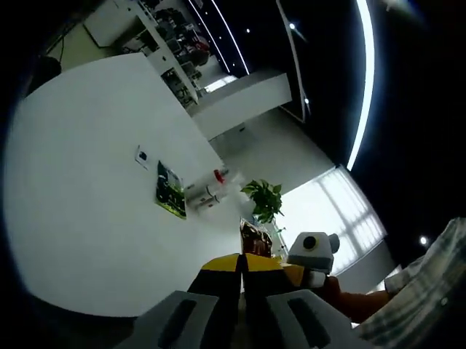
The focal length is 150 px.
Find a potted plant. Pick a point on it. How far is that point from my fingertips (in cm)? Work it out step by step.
Where the fingertips would meet: pixel (237, 242), depth ≈ 12.4 cm
Potted plant: pixel (264, 194), depth ≈ 124.0 cm
Ahead = object depth - fingertip depth = 124.0 - 12.4 = 111.6 cm
Right of the fingertips ≈ 20.3 cm
Down from the fingertips ≈ 4.0 cm
Straight-line distance = √(ahead² + right² + down²) = √(111.6² + 20.3² + 4.0²) = 113.5 cm
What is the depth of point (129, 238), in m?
0.190
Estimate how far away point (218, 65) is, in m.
4.545
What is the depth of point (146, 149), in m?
0.358
